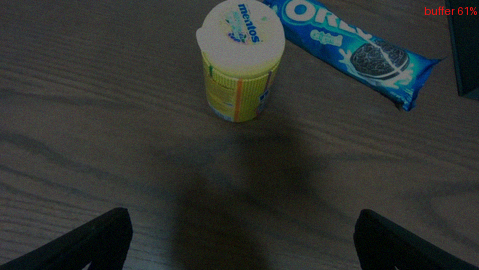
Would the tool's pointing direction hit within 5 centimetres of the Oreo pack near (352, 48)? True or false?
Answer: false
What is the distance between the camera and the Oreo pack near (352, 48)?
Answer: 22.7 centimetres
